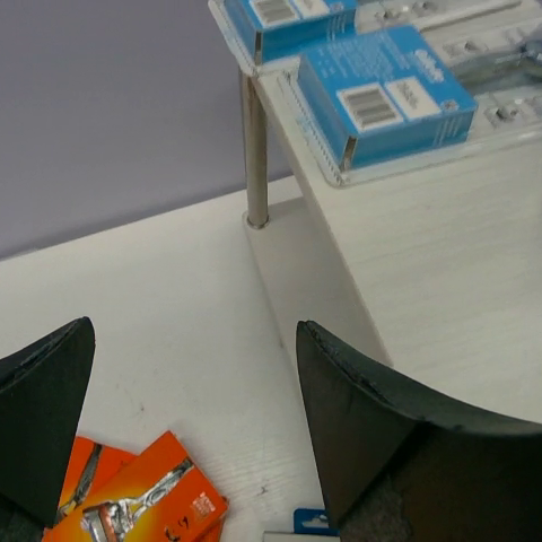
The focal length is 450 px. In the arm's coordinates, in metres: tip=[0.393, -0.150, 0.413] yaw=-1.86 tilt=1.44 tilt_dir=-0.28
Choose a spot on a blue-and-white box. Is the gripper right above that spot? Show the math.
Blue-and-white box: at (385, 101)
Where the gripper would land: (246, 481)
Error right in the picture: about 0.094 m
Error up in the picture: about 0.141 m
Picture right, in the arm's axes = (cos(yaw), sin(yaw)) = (cos(-1.86), sin(-1.86)) = (-0.285, -0.958)
Picture up, in the arm's axes = (-sin(yaw), cos(yaw)) = (0.958, -0.285)
Move = error right * picture right + error up * picture up = 0.094 * (-0.285, -0.958) + 0.141 * (0.958, -0.285) = (0.108, -0.130) m
New position = tip + move = (0.393, -0.150) + (0.108, -0.130) = (0.501, -0.280) m
Length of the move = sqrt(0.108^2 + (-0.130)^2) = 0.169 m
Lined up (within 0.02 m)? 0.169 >= 0.02, so no
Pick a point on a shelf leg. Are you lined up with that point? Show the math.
Shelf leg: at (252, 110)
Where the gripper would land: (246, 481)
Error right in the picture: about 0.024 m
Error up in the picture: about 0.280 m
Picture right, in the arm's axes = (cos(yaw), sin(yaw)) = (cos(-1.86), sin(-1.86)) = (-0.285, -0.958)
Picture up, in the arm's axes = (-sin(yaw), cos(yaw)) = (0.958, -0.285)
Move = error right * picture right + error up * picture up = 0.024 * (-0.285, -0.958) + 0.280 * (0.958, -0.285) = (0.261, -0.103) m
New position = tip + move = (0.393, -0.150) + (0.261, -0.103) = (0.654, -0.253) m
Length of the move = sqrt(0.261^2 + (-0.103)^2) = 0.281 m
Lined up (within 0.02 m)? 0.281 >= 0.02, so no
